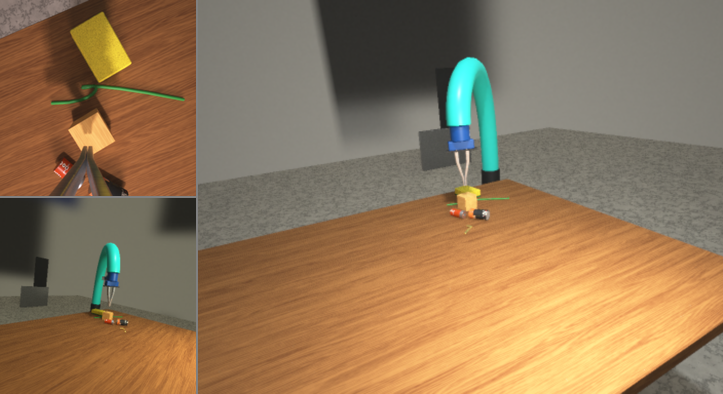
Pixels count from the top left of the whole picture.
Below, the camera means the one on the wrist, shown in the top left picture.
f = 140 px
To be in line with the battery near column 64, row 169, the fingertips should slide 1.6 inches left.
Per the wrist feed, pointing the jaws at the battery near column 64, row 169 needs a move down.
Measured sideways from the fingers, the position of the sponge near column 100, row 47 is 0.6 inches right.
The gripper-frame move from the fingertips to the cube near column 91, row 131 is 0.1 inches right, 0.5 inches up and 1.5 inches forward.
